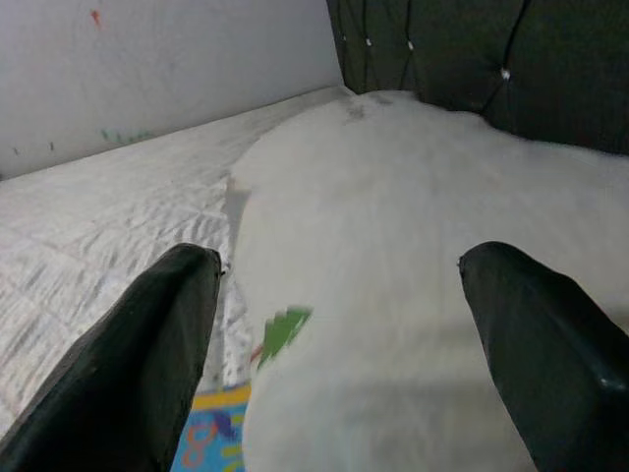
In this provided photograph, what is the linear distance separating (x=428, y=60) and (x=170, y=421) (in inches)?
25.45

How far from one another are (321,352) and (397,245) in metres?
0.078

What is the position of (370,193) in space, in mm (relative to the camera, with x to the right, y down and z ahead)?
(40, -29, 292)

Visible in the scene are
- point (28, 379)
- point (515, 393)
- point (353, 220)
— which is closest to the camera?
point (515, 393)

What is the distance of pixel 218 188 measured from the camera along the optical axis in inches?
32.16

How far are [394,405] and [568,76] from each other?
0.313m

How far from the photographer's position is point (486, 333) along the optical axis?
0.095 meters

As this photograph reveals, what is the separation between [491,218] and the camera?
235 mm

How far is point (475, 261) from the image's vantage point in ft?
0.327

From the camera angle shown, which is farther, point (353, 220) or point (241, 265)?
point (241, 265)

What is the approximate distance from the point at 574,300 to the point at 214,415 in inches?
13.93

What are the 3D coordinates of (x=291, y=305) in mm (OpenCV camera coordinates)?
(-15, 46, 258)

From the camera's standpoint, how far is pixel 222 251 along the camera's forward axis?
609mm

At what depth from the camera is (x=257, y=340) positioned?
26.2 cm

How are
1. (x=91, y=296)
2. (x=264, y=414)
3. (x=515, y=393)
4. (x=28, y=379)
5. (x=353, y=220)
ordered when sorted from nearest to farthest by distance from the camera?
1. (x=515, y=393)
2. (x=264, y=414)
3. (x=353, y=220)
4. (x=28, y=379)
5. (x=91, y=296)

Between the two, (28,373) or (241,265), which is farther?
(28,373)

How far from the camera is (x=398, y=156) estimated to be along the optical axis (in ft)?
1.051

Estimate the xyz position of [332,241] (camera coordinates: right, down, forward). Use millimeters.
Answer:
(12, 6, 272)

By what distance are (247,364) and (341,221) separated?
20.8cm

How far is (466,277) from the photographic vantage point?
10.6 cm

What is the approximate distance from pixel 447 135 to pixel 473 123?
0.055m

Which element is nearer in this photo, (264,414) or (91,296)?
(264,414)

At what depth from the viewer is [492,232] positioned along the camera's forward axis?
227 millimetres
